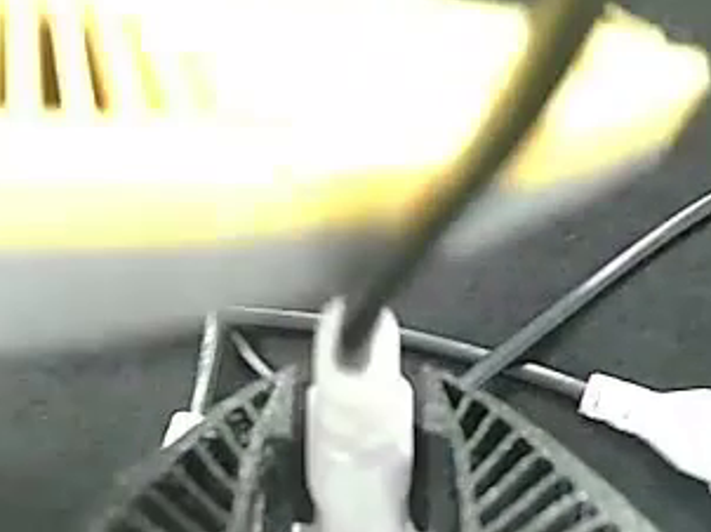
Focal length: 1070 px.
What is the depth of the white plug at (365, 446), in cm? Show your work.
True span ≈ 1.2 cm
Edges: (307, 446), (413, 446)
Apparent span = 413 − 307 = 106 px
Distance = focal length × true span / apparent span = 1070 × 1.2 / 106 = 12.1 cm
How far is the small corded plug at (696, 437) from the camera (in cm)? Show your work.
True span ≈ 2.0 cm
Edges: (693, 475), (702, 389)
Apparent span = √((702 − 693)² + (475 − 389)²) = 86 px
Distance = focal length × true span / apparent span = 1070 × 2.0 / 86 = 24.9 cm
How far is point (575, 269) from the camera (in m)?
0.267
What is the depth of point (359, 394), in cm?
11.3
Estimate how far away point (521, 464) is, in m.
0.109
